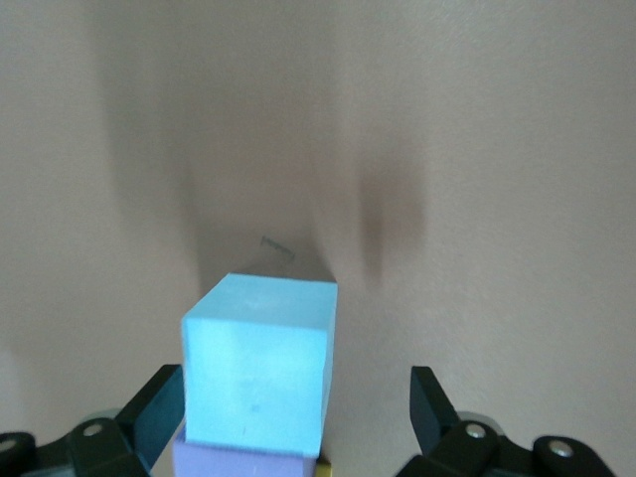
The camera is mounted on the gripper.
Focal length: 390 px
Prompt: Move the purple block at <193, 459>, not the camera: which way, horizontally, gets it centred in the image?
(1) left
(2) right
Response: 2

Prompt: Take the purple block at <193, 459> as the reference point: in the frame, is the blue block at <259, 333> up or down from it?
(1) down
(2) up
Response: 2

Prompt: In the camera image, which side of the hand is the blue block at <259, 333> on: right or left?
(1) left
(2) right
Response: 1

